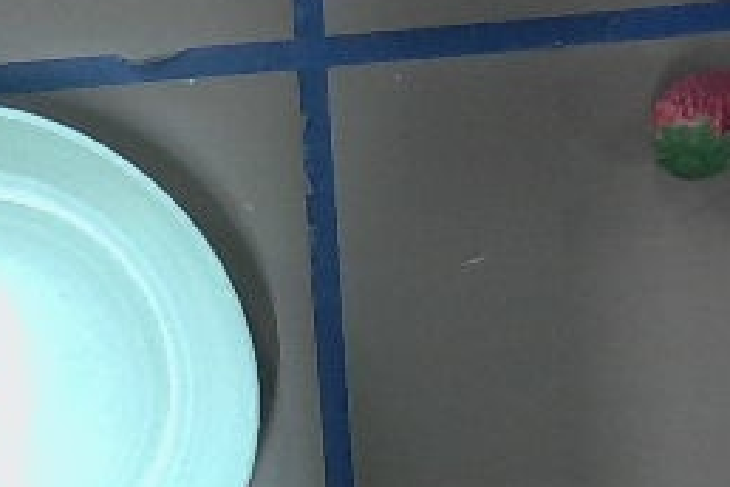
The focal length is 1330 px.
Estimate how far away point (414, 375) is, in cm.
45.9
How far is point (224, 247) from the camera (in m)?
0.450
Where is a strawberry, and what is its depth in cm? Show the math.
Location: (703, 109)
Edge pixels: (703, 72), (703, 176)
Size in pixels = 176 - 72 = 104 px
Actual size: about 3.3 cm
Distance = focal length * actual size / size in pixels = 1330 * 3.3 / 104 = 42.2 cm
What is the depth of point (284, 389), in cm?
46.0
